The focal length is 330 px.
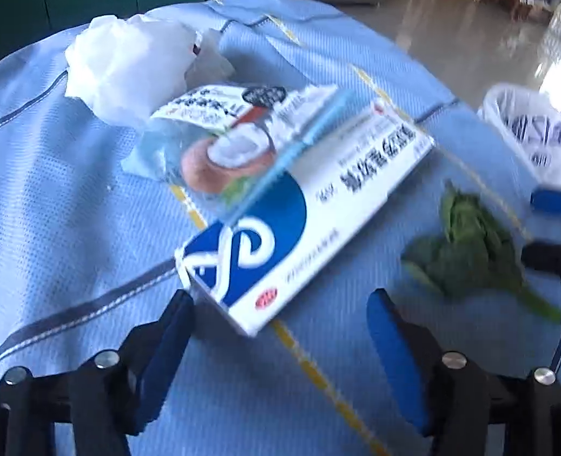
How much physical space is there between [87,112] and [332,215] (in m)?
0.16

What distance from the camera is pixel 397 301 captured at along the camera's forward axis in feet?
0.45

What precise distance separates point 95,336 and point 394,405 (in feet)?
0.39

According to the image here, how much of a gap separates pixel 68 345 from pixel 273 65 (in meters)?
0.22

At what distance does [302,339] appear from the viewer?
12.3cm

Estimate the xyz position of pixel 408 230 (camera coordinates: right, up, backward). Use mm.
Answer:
(64, -1, -157)

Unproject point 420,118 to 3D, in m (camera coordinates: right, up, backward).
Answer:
(0.099, 0.077, -0.212)

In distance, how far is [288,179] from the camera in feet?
0.44

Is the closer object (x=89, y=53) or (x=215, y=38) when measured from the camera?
(x=89, y=53)

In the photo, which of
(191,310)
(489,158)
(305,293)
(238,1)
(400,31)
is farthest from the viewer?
(400,31)

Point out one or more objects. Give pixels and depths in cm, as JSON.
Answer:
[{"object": "crumpled white plastic bag", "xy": [130, 64], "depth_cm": 12.9}, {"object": "blue tablecloth", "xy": [22, 199], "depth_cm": 13.2}, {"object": "coconut snack wrapper", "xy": [228, 145], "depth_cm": 11.6}]

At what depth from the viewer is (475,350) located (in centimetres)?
12.6

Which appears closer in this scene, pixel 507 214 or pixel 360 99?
pixel 507 214

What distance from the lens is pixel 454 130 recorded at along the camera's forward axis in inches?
8.37

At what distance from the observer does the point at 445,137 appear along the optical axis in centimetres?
20.6

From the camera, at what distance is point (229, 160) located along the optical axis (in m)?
0.12

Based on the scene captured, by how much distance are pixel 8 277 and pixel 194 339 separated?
93mm

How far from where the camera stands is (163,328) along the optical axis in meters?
0.09
